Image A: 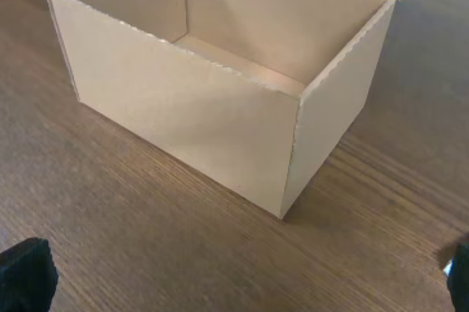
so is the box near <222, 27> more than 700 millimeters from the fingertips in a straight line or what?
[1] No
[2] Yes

[1]

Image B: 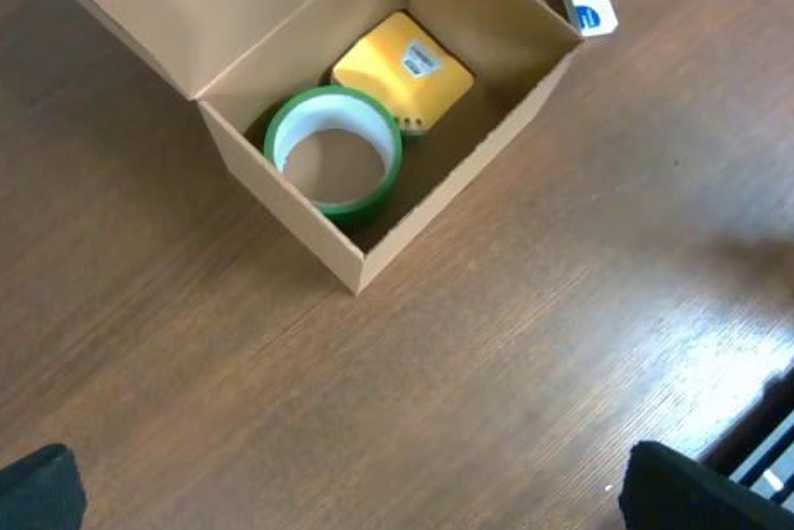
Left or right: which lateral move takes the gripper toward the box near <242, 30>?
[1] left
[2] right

[1]

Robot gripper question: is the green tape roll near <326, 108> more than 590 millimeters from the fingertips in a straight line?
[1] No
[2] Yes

[1]

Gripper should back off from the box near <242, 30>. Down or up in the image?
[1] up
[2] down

[2]

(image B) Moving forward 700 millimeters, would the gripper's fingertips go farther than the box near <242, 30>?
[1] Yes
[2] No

[1]

